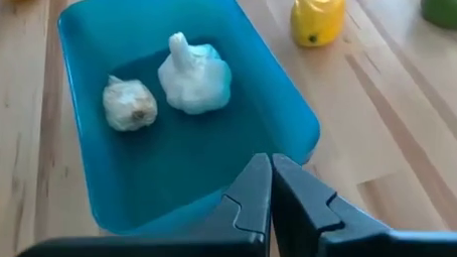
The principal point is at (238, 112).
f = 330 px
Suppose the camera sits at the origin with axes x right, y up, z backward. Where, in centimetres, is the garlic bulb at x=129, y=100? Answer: -8.0, 0.8, -22.9
